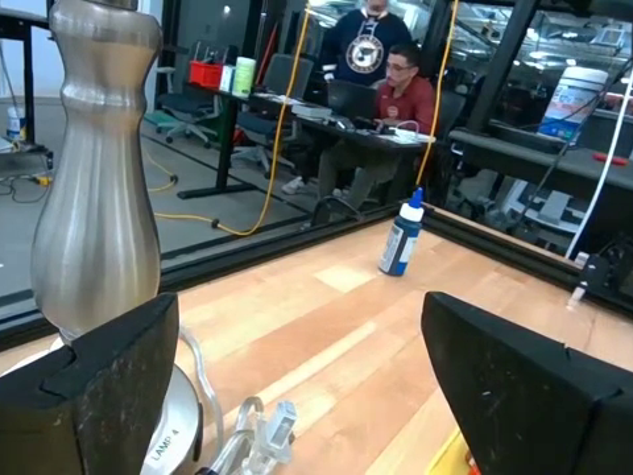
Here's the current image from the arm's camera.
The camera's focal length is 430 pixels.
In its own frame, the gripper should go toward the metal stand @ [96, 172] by 7.3 centimeters left and 2.5 centimeters up.
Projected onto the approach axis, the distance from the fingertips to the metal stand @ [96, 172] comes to 6.4 centimeters.
